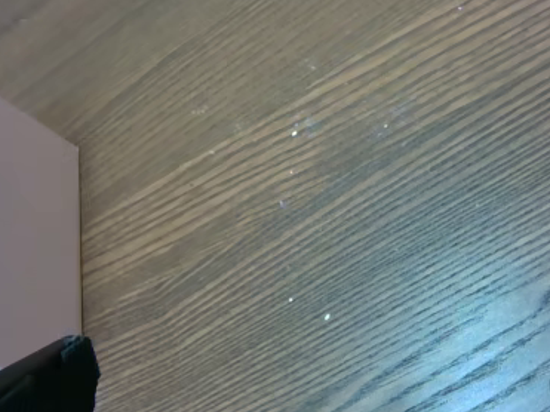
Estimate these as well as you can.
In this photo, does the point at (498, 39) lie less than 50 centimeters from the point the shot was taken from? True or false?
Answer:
True
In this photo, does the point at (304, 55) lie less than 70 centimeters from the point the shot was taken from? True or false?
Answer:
True
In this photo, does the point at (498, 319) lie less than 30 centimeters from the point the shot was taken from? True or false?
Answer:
True
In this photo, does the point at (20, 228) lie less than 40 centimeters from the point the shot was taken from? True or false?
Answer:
True
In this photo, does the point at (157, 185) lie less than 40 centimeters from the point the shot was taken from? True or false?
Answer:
True
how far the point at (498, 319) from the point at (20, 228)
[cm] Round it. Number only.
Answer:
24
